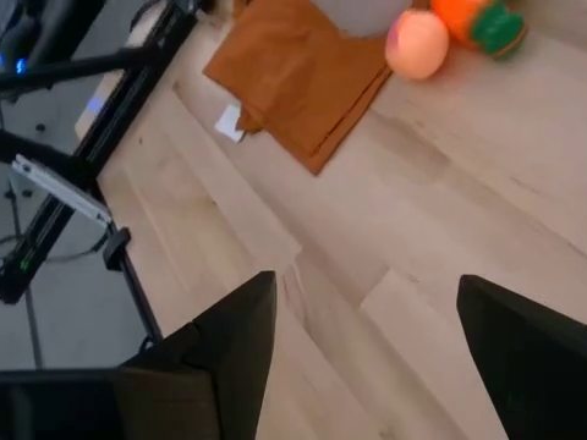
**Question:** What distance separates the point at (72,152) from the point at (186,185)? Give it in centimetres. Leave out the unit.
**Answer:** 29.8

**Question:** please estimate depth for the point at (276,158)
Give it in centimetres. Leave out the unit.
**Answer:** 41.9

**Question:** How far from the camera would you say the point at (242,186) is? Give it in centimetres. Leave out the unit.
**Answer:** 44.1

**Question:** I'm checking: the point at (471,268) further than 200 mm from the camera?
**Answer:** Yes.

